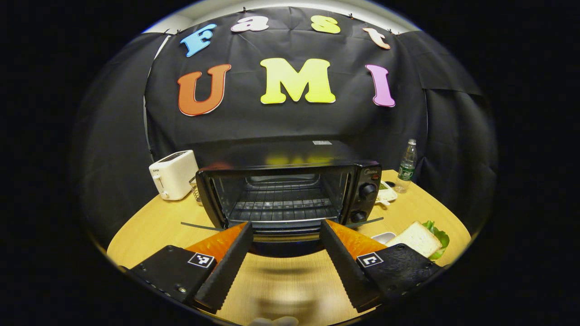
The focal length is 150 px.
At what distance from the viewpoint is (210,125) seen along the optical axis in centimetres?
52.2

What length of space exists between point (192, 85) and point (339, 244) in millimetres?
779

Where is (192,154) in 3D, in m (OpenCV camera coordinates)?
(-0.375, -0.038, 0.464)

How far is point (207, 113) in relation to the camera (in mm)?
507

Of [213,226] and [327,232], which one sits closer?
[327,232]

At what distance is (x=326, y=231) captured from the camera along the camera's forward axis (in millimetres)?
121

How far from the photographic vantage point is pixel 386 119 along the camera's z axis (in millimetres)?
569

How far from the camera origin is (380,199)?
0.346m

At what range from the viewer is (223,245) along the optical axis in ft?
0.286

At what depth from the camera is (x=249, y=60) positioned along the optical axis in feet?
1.529

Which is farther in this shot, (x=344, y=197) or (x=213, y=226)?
(x=213, y=226)

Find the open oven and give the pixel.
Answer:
[285,190]

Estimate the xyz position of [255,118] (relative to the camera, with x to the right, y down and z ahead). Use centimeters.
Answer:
(-13.5, -20.2, 53.6)

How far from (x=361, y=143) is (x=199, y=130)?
730mm

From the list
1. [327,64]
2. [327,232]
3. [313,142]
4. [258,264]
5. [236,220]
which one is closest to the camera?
[327,232]

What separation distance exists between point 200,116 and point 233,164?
47.1 cm

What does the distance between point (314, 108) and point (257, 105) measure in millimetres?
229

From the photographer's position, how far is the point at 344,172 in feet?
0.694
